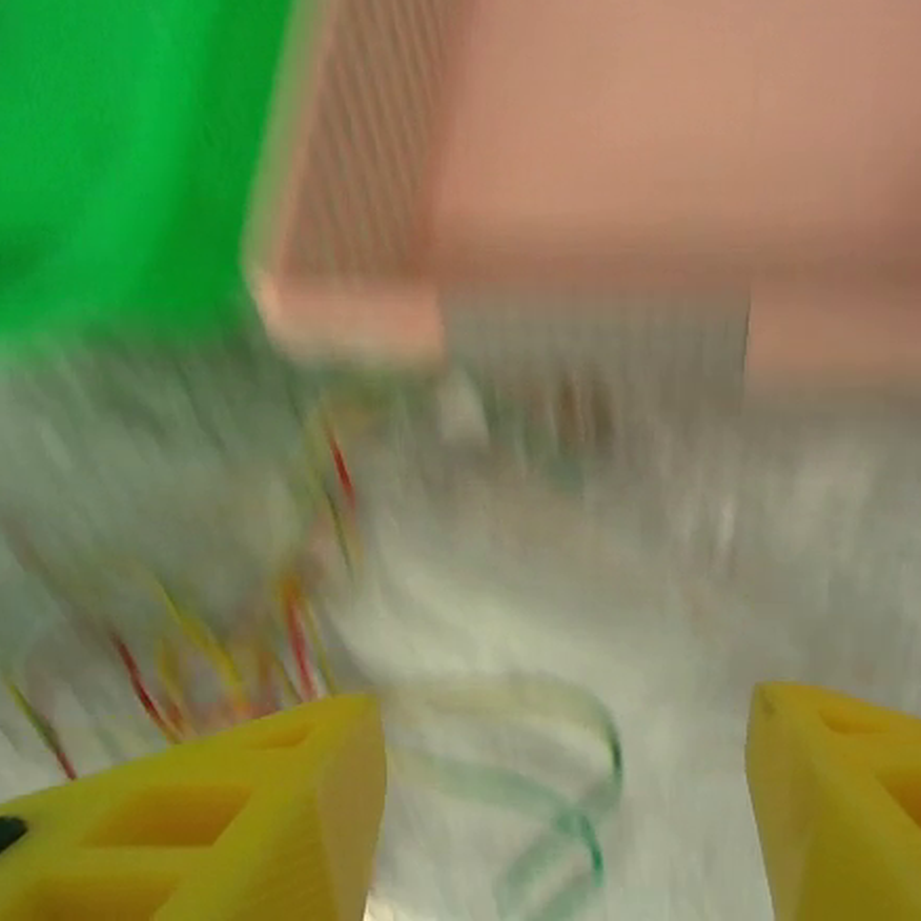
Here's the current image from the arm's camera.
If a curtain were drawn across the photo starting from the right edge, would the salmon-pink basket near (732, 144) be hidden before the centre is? yes
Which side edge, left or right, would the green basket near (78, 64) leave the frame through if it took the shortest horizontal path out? left
